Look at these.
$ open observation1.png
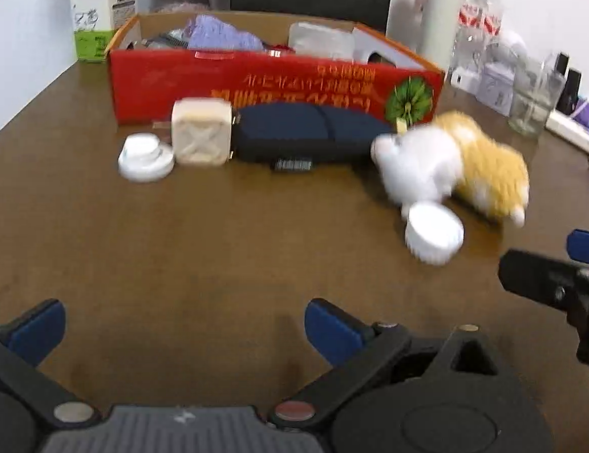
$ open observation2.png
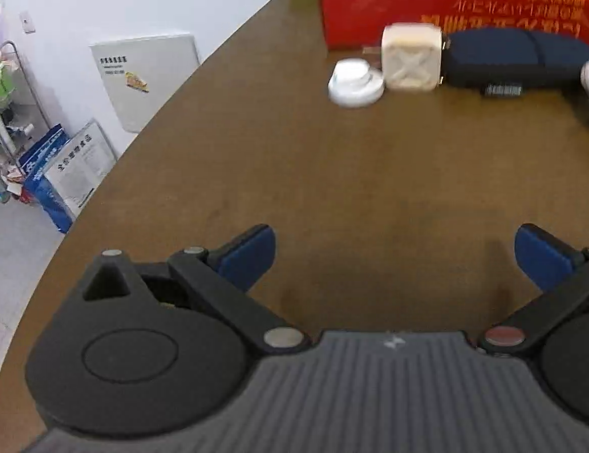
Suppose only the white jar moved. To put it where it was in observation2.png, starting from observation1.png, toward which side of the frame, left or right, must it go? right
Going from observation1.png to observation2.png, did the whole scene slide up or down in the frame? up
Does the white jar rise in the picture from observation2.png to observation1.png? no
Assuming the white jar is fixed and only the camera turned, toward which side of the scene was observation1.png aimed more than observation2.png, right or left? right
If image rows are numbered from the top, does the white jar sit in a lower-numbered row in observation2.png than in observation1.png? yes
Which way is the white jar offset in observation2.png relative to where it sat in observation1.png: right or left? right
